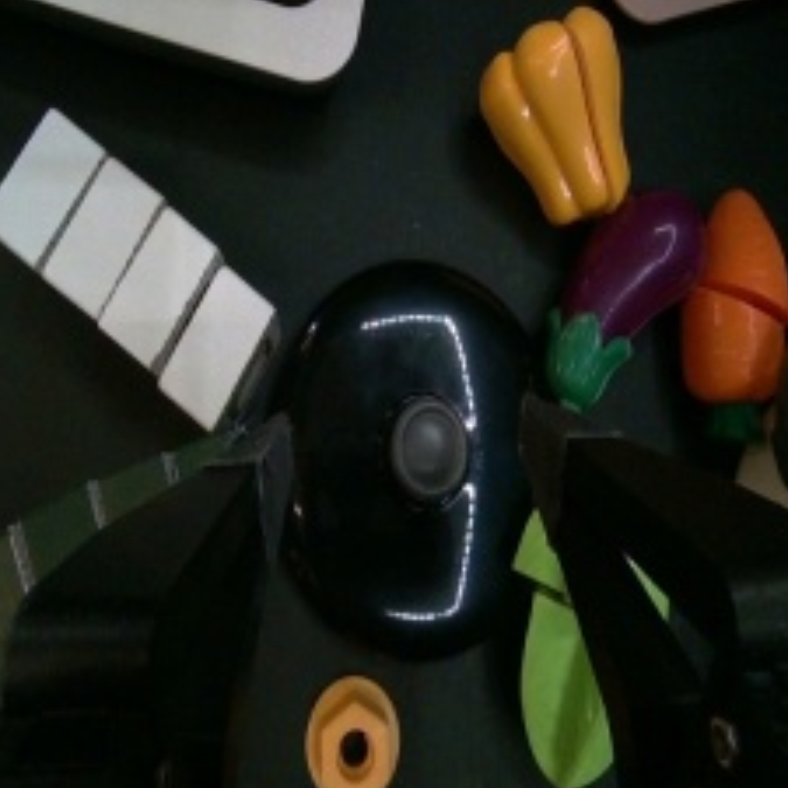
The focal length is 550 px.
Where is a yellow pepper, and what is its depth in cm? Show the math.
Pixel: (551, 103)
Edges: (496, 137), (617, 103)
Size in pixels = √((617 − 496)² + (137 − 103)²) = 126 px
Physical size ≈ 5.1 cm
Distance = focal length × physical size / size in pixels = 550 × 5.1 / 126 = 22.3 cm
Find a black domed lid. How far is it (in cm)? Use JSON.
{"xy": [404, 390], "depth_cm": 21.8}
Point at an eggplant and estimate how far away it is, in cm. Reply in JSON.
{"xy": [642, 260], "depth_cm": 22.0}
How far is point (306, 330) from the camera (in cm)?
22.3
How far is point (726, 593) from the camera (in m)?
0.071
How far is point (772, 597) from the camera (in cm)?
7.0
